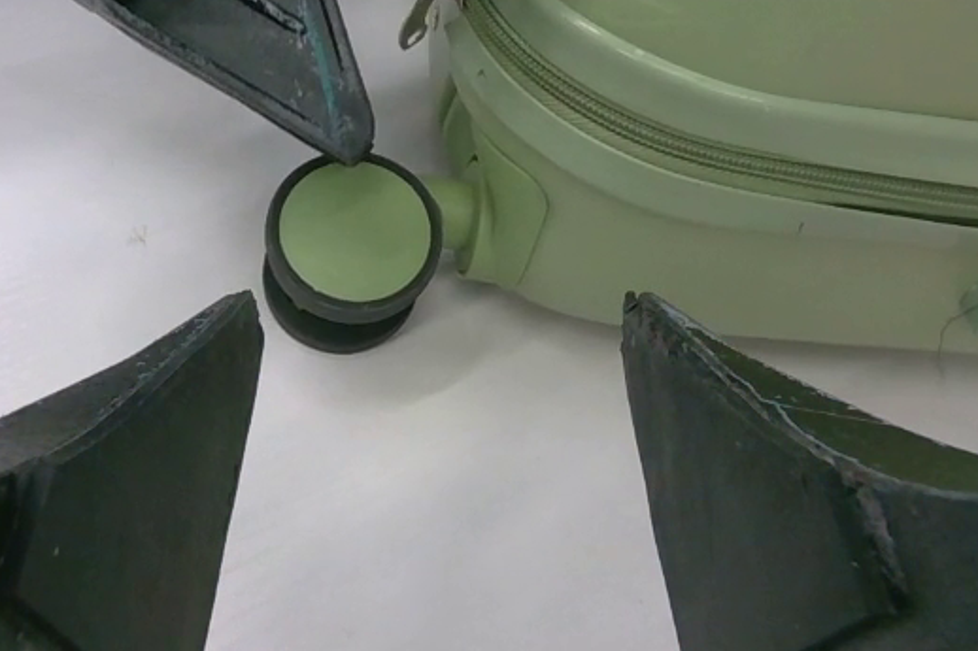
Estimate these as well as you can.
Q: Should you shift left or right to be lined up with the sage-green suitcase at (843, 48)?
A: Hmm, right.
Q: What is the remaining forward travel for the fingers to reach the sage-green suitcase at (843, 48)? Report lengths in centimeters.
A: 6.6 cm.
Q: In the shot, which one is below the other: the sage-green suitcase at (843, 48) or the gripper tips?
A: The gripper tips appear below the sage-green suitcase at (843, 48) in the shot.
